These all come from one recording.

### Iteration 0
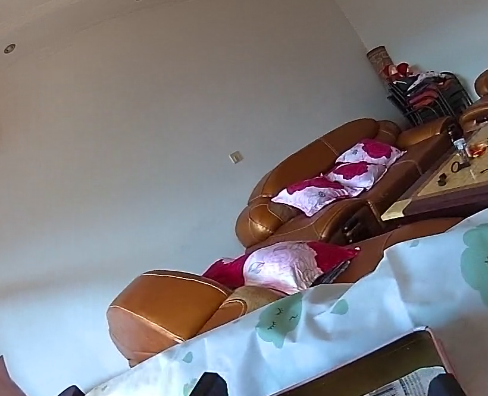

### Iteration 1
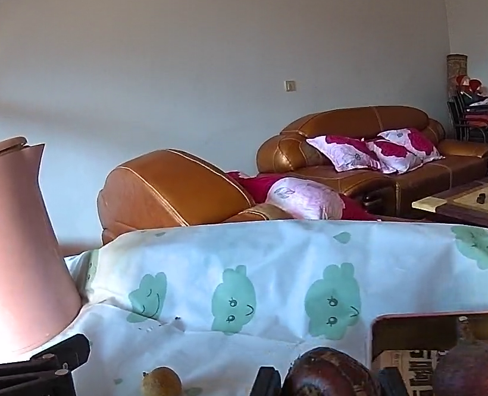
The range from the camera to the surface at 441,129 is 11 ft.
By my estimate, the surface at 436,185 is 8 ft from the camera.
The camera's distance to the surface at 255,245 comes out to 1 ft.
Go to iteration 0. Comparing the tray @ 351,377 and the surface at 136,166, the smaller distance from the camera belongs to the tray @ 351,377.
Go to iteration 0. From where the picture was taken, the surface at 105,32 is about 9 ft away.
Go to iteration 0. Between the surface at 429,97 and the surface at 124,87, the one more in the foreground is the surface at 124,87.
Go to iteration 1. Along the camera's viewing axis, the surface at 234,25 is 9 ft out.
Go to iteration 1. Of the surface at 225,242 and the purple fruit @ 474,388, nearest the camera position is the purple fruit @ 474,388.
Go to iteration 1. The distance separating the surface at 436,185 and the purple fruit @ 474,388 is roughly 8 ft.
